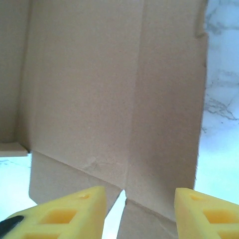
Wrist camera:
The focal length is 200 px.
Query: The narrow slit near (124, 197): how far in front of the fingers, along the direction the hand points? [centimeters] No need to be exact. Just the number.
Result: 8
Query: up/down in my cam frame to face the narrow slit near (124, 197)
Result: down
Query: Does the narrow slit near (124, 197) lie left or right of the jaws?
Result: left
